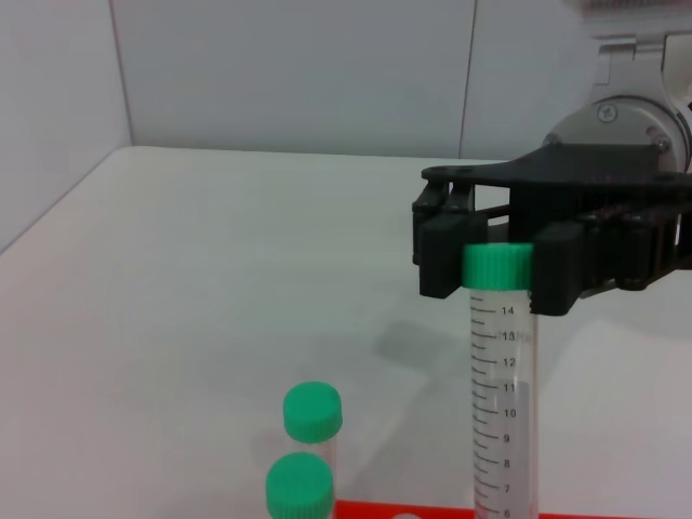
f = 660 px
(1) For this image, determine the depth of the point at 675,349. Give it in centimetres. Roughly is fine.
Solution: 46 centimetres.
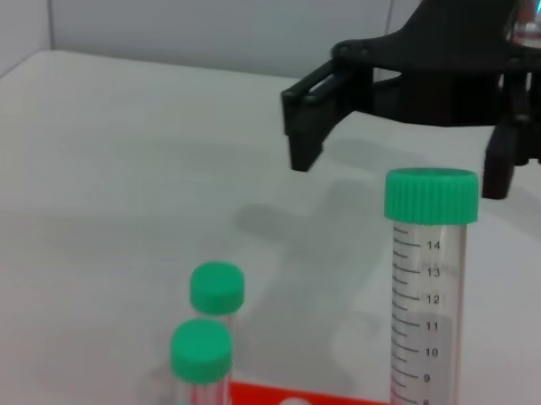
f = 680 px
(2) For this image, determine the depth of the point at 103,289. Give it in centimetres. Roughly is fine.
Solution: 42 centimetres.
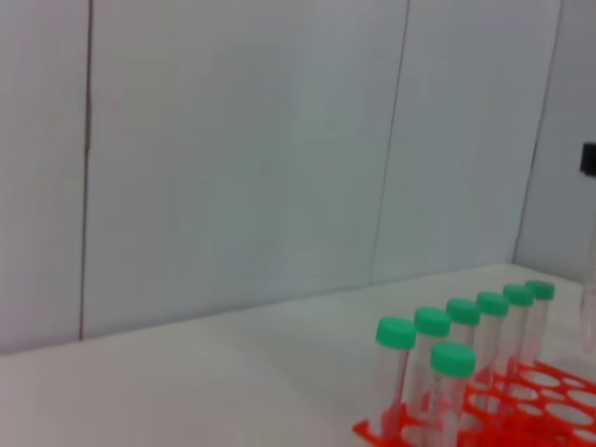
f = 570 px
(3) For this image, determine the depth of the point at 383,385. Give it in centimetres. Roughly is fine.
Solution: 31 centimetres.
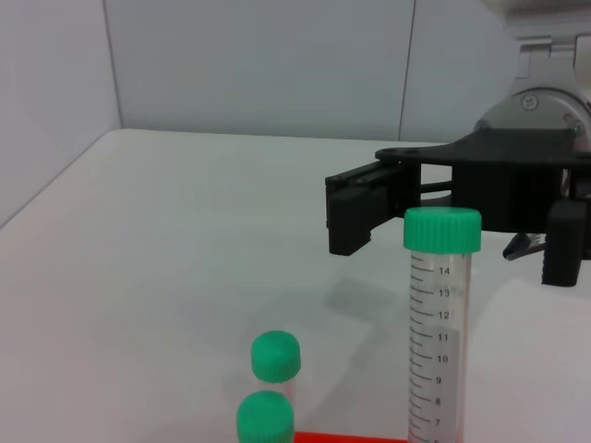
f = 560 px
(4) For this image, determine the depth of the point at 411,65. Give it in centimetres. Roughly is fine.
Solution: 70 centimetres.
